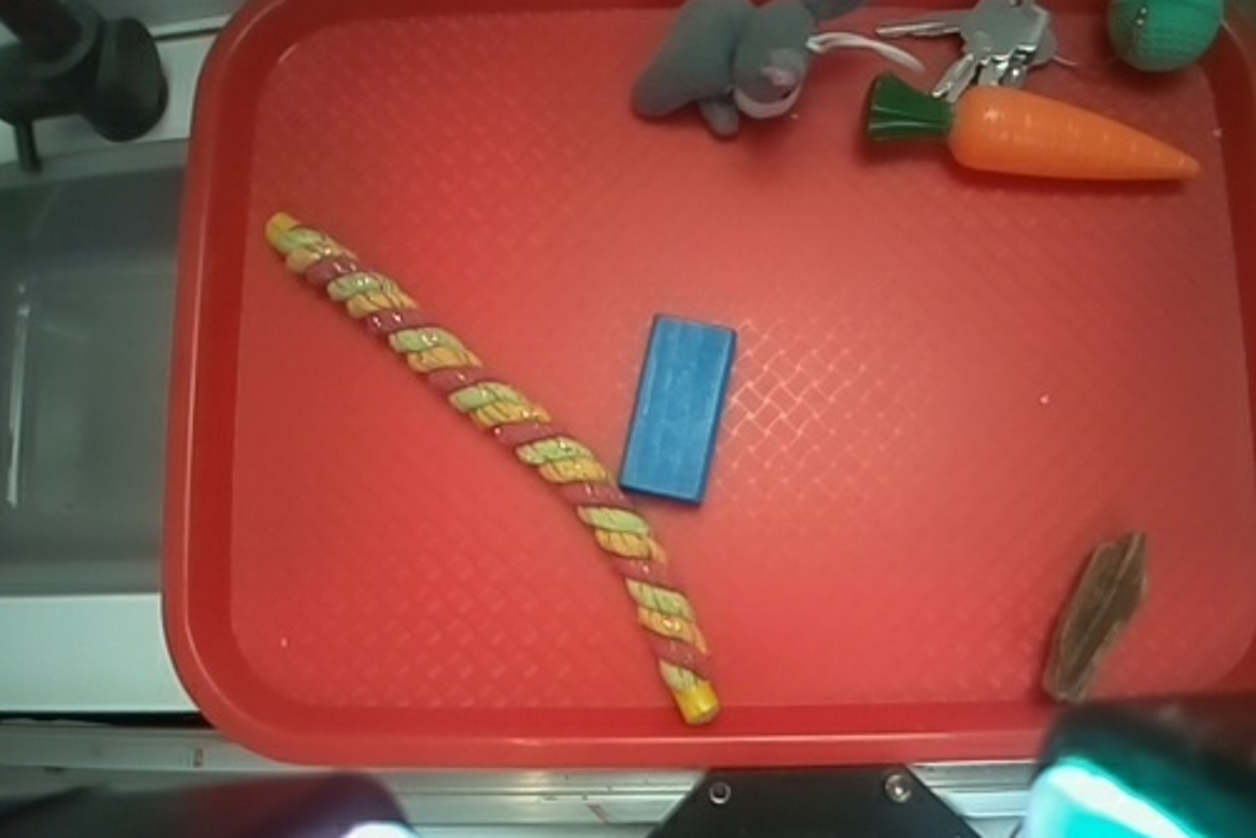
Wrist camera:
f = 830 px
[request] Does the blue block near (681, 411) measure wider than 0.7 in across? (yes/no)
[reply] yes
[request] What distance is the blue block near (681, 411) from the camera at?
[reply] about 28.7 cm
